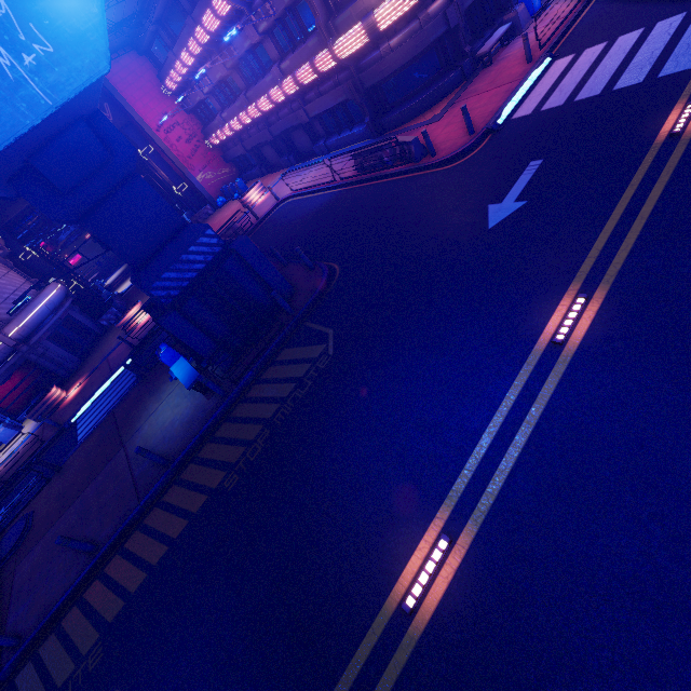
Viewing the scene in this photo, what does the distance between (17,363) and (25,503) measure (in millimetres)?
12587

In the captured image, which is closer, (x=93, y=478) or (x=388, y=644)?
(x=388, y=644)

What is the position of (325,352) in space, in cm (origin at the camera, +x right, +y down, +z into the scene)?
(-58, 21, 1012)

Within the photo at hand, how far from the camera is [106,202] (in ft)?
32.3

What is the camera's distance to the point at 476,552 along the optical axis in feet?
16.7

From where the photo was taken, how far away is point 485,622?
455cm

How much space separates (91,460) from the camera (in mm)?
13898

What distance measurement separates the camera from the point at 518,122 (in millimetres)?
12250

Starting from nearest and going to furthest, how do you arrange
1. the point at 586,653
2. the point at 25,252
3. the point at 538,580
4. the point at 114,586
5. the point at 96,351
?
the point at 586,653
the point at 538,580
the point at 114,586
the point at 96,351
the point at 25,252

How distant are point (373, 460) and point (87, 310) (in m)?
33.8

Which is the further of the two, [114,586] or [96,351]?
[96,351]

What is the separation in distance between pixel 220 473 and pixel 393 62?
758 inches

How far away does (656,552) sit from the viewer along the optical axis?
4.10 metres

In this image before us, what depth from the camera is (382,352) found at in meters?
8.79

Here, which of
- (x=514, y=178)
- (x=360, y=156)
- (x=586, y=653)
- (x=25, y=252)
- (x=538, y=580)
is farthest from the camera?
(x=25, y=252)

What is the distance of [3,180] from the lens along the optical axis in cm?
820

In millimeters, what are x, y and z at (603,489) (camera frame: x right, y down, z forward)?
(3526, 1973, 4730)

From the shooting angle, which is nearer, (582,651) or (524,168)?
(582,651)

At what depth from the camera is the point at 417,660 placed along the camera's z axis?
15.4 ft

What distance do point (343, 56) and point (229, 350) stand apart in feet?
50.4

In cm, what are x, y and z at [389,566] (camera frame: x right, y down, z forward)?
(71, 358, 561)

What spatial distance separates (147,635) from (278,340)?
25.9 feet

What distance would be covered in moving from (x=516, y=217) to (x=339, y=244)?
6.92 meters
